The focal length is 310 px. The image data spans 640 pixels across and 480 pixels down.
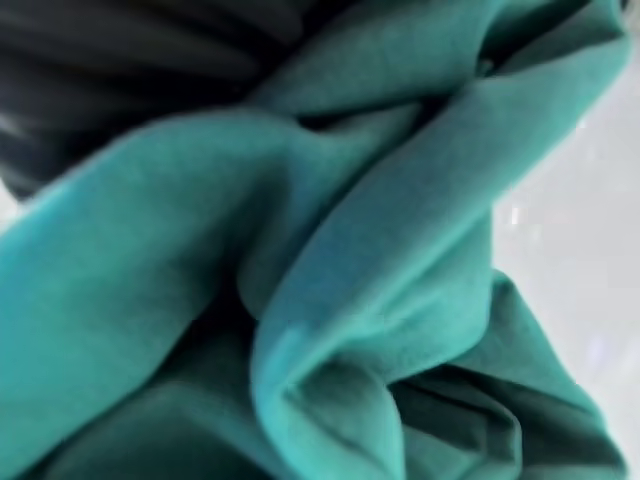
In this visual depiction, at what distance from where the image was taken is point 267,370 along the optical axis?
0.223 ft

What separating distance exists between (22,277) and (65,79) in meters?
0.04

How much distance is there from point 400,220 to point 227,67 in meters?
0.05

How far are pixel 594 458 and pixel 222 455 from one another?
0.12 m

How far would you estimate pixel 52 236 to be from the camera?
6.1cm

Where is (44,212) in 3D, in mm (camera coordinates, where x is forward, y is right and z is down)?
(61, -50, -8)

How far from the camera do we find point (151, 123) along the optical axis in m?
0.07

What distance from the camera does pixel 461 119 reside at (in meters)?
0.07

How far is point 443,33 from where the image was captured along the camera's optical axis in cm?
7.1

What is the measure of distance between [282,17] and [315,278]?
5.5cm

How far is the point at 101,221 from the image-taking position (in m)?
0.06

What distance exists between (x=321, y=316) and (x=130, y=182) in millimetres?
47

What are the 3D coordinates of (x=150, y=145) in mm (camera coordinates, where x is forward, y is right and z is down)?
(62, -30, -21)

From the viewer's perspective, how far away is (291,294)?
0.232 feet

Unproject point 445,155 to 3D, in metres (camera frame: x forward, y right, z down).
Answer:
(0.069, 0.031, -0.022)

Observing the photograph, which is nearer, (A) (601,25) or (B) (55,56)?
(B) (55,56)

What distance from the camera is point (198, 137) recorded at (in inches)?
2.45

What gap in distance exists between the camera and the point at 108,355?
0.07 metres

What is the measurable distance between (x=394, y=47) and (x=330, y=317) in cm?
6.1
